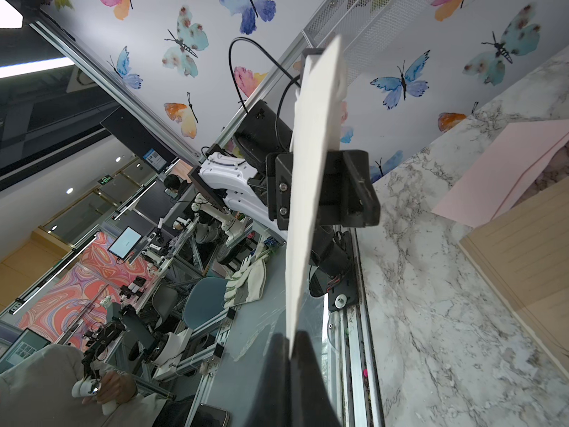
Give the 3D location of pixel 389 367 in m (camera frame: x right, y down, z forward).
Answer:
(0.158, 0.216, 0.361)

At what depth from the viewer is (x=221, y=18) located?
0.595m

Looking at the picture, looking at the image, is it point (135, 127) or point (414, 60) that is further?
point (135, 127)

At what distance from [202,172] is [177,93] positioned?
0.367 m

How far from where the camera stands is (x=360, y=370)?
1.273 ft

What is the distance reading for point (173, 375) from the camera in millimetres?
863

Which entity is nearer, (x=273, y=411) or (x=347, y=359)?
(x=273, y=411)

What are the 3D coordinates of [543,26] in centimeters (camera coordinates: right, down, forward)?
(56.9, -38.4, 52.2)

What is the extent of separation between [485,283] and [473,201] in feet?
0.493

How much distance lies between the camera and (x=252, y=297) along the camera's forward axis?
2.582 feet

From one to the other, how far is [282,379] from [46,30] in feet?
3.047

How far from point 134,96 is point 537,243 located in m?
0.909

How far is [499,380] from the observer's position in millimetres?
267

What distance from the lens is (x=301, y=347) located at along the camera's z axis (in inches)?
3.28

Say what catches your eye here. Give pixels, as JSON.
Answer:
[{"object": "letter paper", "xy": [309, 185]}]

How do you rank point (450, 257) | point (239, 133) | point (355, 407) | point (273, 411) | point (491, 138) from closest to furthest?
point (273, 411) → point (239, 133) → point (355, 407) → point (450, 257) → point (491, 138)

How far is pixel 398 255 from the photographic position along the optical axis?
18.66 inches

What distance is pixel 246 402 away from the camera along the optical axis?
530 mm
